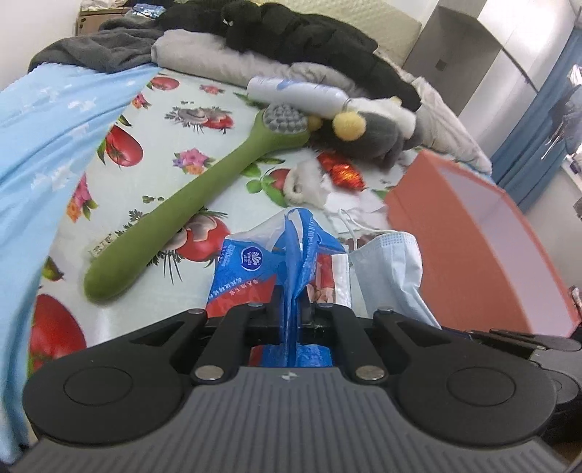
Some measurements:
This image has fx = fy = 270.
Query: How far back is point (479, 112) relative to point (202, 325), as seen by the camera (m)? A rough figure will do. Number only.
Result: 1.58
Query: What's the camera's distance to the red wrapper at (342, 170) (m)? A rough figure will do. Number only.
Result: 0.42
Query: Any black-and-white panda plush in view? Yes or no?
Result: No
